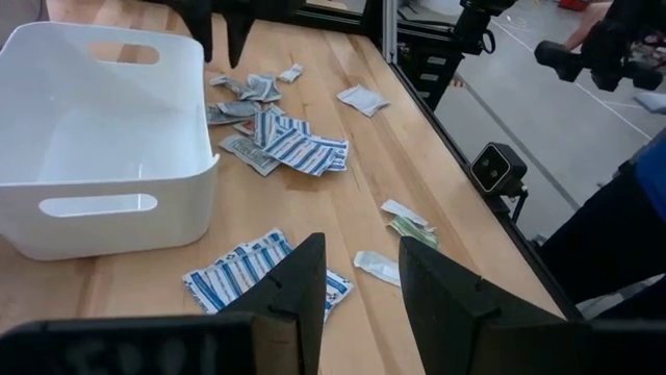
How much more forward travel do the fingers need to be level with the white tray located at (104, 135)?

8.3in forward.

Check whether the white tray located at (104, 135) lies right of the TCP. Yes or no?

no

